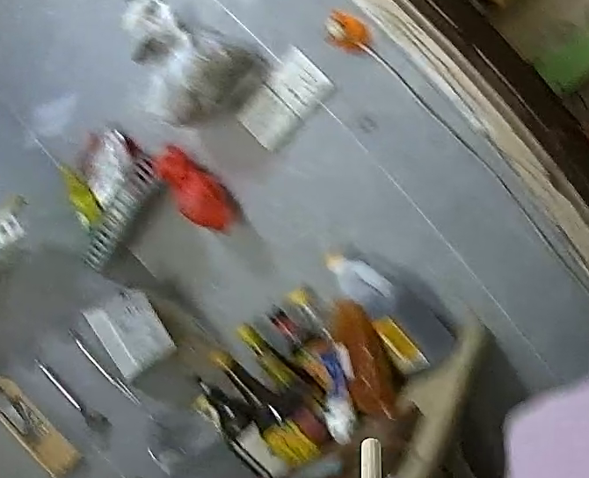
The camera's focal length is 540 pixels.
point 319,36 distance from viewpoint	830 millimeters
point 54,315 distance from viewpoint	1014 millimeters
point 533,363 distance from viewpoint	846 millimeters
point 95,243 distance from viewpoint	1096 millimeters
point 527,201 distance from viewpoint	774 millimeters
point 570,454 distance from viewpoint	395 millimeters
